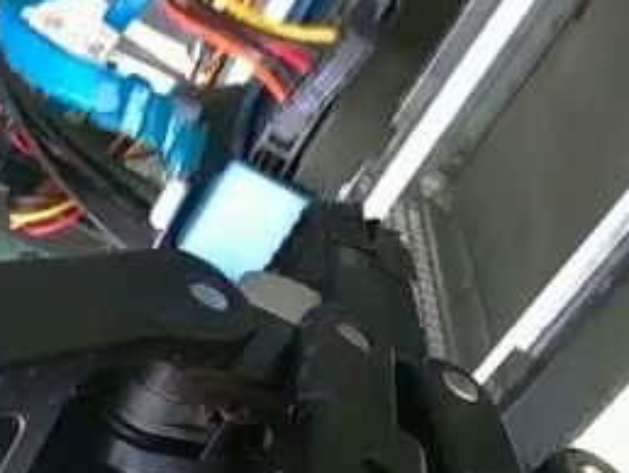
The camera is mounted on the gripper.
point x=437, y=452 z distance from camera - 4.4 inches
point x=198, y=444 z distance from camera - 4.3 inches
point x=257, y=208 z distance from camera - 8.2 inches
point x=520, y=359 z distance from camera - 8.3 inches
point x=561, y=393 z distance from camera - 8.2 inches
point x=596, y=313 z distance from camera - 7.9 inches
